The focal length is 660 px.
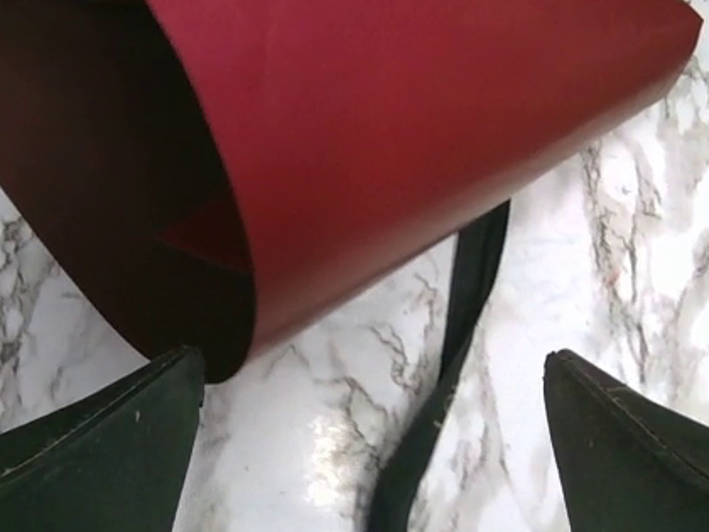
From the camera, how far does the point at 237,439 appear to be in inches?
9.91

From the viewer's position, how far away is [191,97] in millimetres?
263

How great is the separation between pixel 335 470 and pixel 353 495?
0.042ft

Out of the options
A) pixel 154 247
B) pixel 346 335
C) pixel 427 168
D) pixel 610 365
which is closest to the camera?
pixel 427 168

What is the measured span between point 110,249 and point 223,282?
42mm

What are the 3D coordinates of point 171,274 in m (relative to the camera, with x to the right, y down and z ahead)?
(-0.067, 0.003, 0.249)

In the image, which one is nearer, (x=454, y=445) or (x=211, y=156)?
(x=211, y=156)

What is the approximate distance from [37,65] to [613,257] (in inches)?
10.66

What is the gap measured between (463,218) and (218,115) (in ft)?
0.35

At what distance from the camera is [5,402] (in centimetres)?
22.8

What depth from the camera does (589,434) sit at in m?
0.11

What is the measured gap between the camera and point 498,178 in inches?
7.91

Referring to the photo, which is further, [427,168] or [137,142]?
[137,142]

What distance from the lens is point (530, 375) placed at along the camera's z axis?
0.30 meters

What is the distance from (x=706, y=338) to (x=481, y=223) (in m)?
0.15

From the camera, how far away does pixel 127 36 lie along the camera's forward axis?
0.26m

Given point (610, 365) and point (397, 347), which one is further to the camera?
point (610, 365)

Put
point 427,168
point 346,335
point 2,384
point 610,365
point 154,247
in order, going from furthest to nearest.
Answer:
point 610,365 > point 346,335 > point 154,247 > point 2,384 > point 427,168

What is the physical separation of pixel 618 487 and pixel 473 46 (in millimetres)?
114

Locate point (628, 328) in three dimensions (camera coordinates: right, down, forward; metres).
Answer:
(0.140, 0.032, 0.329)

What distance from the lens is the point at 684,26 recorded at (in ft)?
1.02

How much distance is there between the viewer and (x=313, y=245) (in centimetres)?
13.5

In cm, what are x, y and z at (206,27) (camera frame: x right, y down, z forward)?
(-2.4, -3.8, 10.8)
